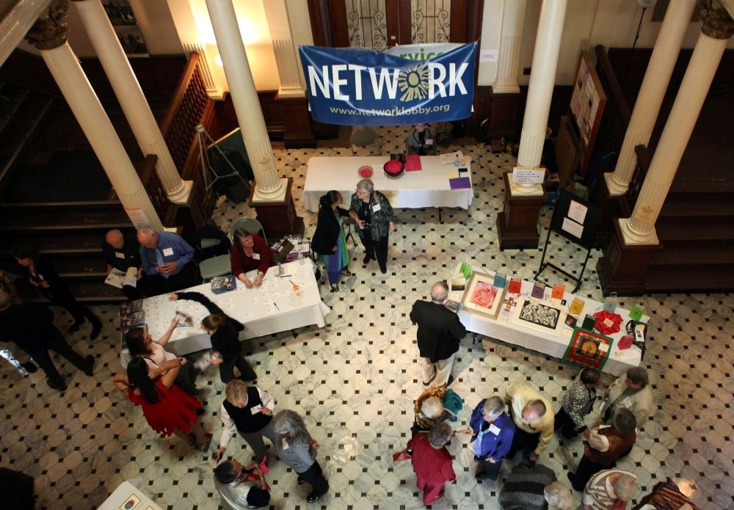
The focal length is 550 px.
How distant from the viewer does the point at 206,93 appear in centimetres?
974

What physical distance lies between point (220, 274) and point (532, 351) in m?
4.15

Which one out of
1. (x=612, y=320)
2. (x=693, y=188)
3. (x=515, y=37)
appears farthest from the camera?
(x=515, y=37)

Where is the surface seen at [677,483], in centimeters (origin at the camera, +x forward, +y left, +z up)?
(564, -322, -237)

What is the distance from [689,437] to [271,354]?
16.4 feet

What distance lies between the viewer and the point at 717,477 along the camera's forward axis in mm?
5734

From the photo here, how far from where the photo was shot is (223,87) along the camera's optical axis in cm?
982

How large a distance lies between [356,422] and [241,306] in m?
1.97

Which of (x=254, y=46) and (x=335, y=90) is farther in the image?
(x=254, y=46)

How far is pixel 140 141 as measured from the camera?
24.9 ft

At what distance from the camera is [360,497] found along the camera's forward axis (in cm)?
584

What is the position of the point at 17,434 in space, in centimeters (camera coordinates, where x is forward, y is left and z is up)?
(662, 424, -218)

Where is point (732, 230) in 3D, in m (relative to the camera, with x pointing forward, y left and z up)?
(7.34, -4.93, 0.34)

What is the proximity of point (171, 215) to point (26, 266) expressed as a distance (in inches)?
78.1

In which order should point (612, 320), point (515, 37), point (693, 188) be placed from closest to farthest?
1. point (612, 320)
2. point (693, 188)
3. point (515, 37)

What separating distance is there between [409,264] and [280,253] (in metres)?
1.93

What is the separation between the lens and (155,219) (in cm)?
743

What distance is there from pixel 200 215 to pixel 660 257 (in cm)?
676

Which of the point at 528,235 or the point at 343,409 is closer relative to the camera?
the point at 343,409

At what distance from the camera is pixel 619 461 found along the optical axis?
19.3 ft

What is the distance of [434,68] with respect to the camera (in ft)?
22.0

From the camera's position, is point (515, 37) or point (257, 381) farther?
point (515, 37)

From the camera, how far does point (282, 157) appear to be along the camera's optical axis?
995 cm
